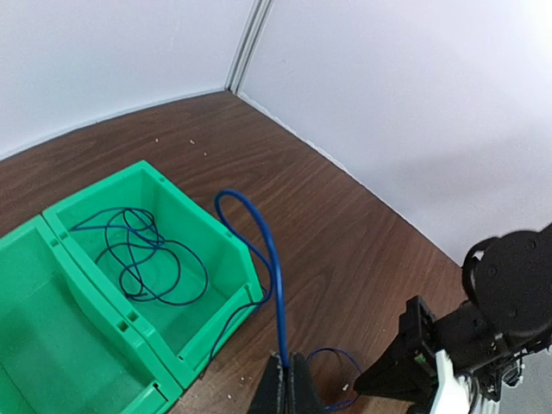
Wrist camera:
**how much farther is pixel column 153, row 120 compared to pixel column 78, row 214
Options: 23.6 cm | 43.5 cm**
23.6 cm

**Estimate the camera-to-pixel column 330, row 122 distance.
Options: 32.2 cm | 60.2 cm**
60.2 cm

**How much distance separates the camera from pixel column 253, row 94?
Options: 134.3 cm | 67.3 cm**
67.3 cm

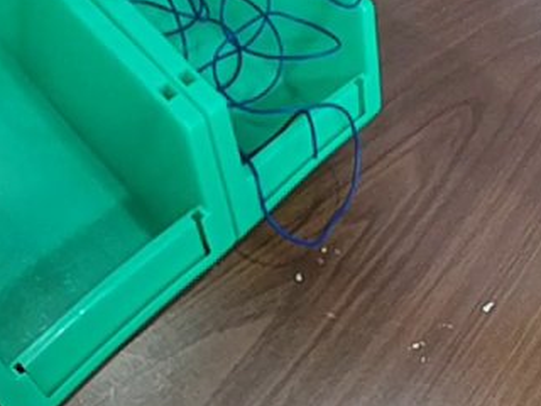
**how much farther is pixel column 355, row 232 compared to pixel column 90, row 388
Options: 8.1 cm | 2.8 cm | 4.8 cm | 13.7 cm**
8.1 cm

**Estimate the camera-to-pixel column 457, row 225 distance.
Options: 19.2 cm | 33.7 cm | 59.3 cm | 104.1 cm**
33.7 cm

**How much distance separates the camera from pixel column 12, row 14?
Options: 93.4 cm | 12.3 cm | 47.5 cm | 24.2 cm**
24.2 cm

